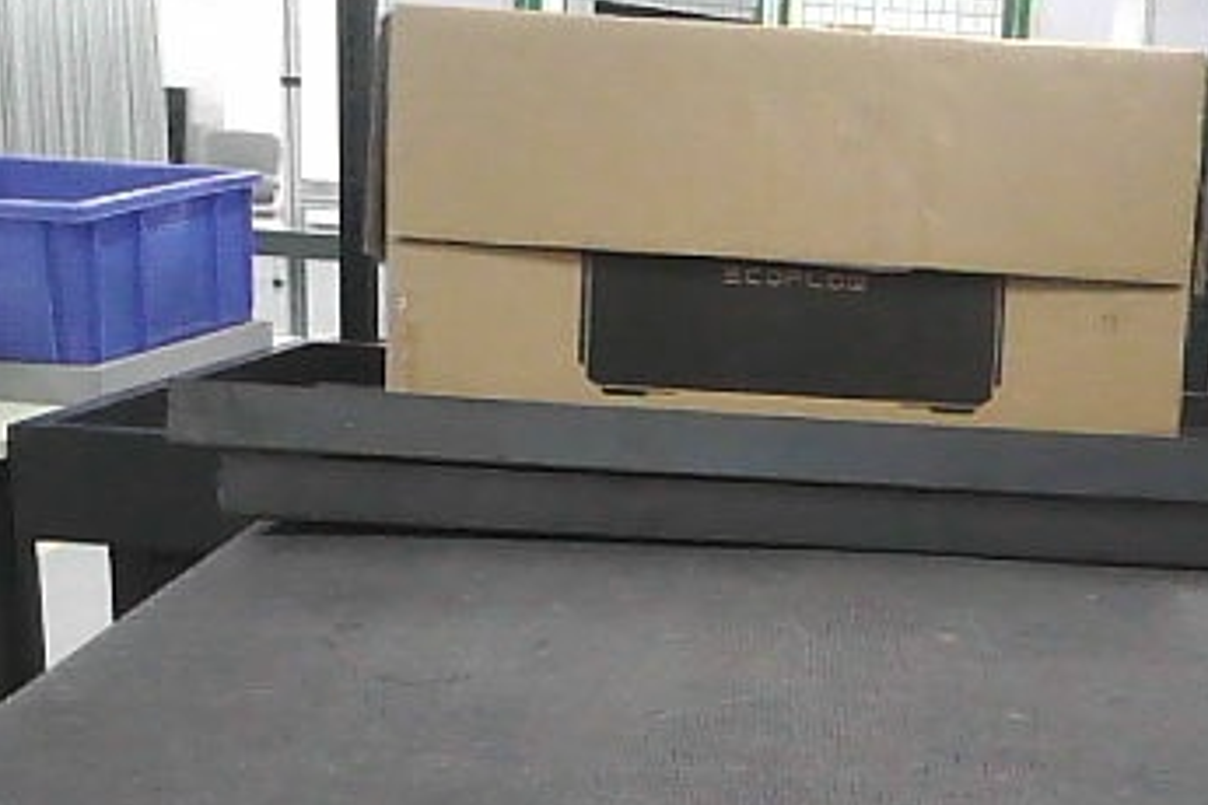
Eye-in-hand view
With the camera turning leftward, would whatever is at the centre of the current view leave the shot later or earlier than the cardboard box at 796,215?

later

To centre the blue bin at 1,253 in a zoomed-in view, which direction should the view window pan, left or right?

left

